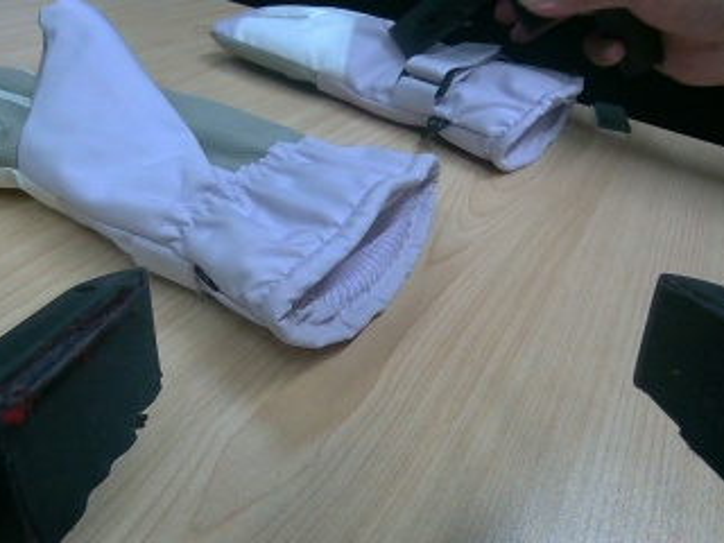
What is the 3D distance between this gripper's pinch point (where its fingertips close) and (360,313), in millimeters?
51

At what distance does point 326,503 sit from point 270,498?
0.56 inches

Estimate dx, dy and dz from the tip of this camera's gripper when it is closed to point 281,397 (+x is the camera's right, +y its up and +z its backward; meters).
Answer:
(-0.031, -0.030, -0.032)

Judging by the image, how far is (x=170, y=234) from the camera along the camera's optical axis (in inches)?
6.31

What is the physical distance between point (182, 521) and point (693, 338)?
0.114 meters

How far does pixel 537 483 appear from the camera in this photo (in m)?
0.134

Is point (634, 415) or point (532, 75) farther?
point (532, 75)

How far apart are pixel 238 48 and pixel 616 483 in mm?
313

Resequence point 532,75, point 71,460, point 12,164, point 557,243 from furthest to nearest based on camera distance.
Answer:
point 532,75, point 557,243, point 12,164, point 71,460

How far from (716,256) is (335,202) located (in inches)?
7.31

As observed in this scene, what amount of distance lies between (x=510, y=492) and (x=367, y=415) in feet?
0.142

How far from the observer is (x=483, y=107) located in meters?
0.264

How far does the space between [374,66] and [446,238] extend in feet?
0.457

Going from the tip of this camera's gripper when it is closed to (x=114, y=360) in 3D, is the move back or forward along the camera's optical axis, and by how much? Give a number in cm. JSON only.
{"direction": "back", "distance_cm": 4.1}

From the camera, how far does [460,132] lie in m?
0.271

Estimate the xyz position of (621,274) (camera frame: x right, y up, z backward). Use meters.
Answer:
(0.111, -0.001, -0.212)

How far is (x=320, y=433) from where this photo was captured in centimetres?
13.8

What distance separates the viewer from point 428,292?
18.9cm

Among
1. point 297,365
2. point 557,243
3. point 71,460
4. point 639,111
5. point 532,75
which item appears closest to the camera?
point 71,460

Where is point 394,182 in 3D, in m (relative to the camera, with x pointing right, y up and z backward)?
(0.011, 0.031, -0.172)

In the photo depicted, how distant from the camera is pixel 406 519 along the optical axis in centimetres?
12.2

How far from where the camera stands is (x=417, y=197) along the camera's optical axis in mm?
188

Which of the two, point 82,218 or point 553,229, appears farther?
point 553,229

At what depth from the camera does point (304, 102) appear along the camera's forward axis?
1.028 feet

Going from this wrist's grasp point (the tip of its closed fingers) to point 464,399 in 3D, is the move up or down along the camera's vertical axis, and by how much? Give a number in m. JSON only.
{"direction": "down", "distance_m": 0.032}

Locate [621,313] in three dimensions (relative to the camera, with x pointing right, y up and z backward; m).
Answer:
(0.100, -0.016, -0.192)
